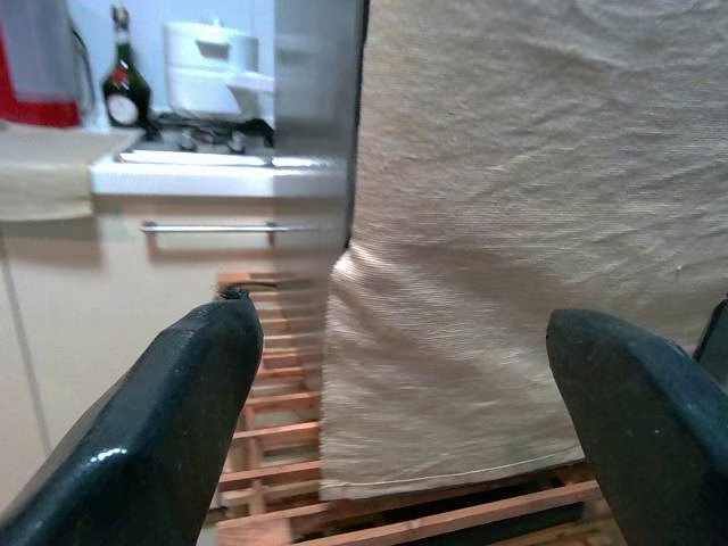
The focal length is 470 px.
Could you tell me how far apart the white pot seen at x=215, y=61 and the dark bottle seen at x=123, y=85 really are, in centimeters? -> 21.5 cm
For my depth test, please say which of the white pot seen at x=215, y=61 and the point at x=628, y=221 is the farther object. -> The white pot seen at x=215, y=61
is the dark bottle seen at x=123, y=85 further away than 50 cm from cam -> Yep
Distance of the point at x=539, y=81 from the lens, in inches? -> 10.1 in
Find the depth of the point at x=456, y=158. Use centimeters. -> 26.2 cm
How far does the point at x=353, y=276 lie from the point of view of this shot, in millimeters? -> 287 mm
